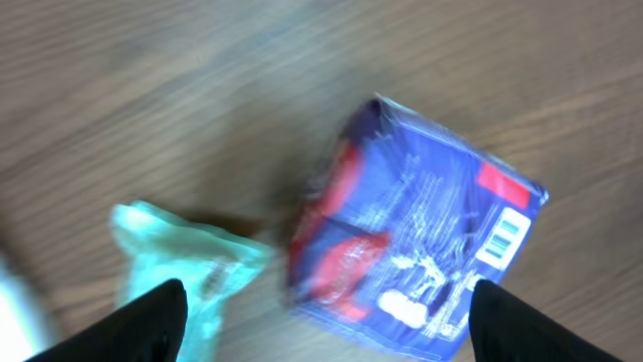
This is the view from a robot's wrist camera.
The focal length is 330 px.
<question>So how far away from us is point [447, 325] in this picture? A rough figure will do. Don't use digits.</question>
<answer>One hundred ninety-six millimetres</answer>
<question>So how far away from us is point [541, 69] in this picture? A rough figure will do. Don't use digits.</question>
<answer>Two hundred thirty-one millimetres</answer>
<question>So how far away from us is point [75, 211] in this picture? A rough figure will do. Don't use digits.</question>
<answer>Two hundred three millimetres</answer>
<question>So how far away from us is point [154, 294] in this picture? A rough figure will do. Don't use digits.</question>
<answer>Eighty-one millimetres</answer>
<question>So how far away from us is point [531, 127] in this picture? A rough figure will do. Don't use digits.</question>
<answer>Two hundred thirty-nine millimetres</answer>
